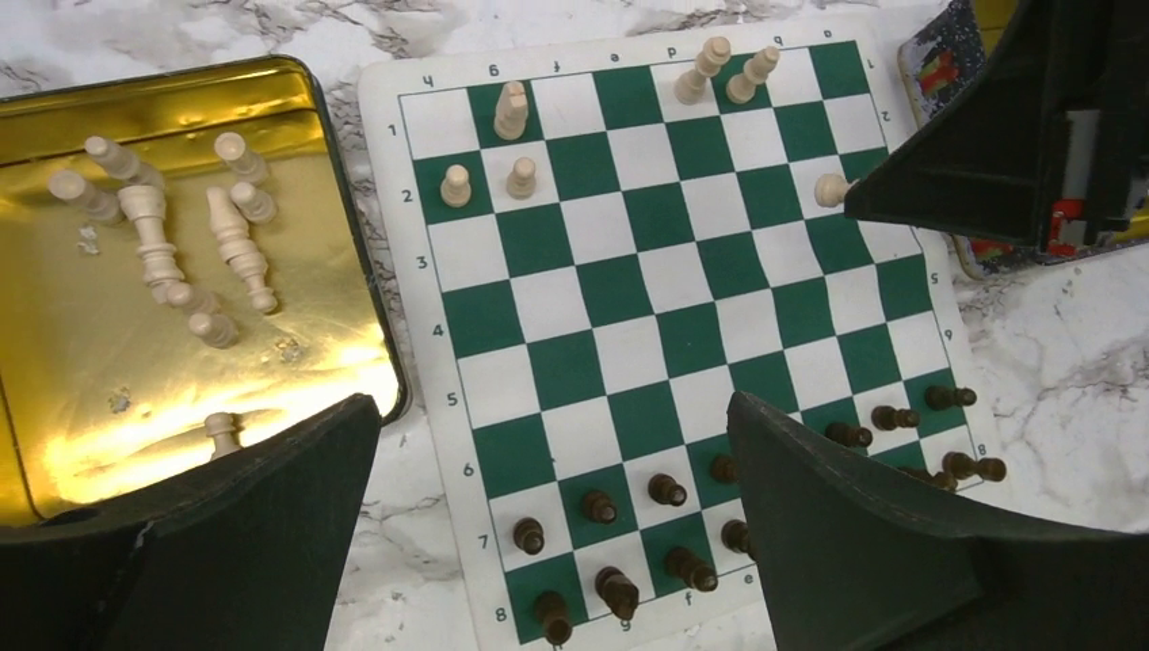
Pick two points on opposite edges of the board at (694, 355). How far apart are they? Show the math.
Real size ≈ 33.4 cm
Opposite edges: (624, 38), (750, 603)
Size in pixels = √((750 − 624)² + (603 − 38)²) = 579 px
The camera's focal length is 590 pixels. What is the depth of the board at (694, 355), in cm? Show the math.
Distance from the camera = focal length × real size / size in pixels = 590 × 33.4 / 579 = 34.0 cm
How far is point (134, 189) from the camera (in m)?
0.267
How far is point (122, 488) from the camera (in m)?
0.267
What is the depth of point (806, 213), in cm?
36.1
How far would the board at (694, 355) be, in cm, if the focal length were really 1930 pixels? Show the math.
Distance from the camera = focal length × real size / size in pixels = 1930 × 33.4 / 579 = 111.3 cm
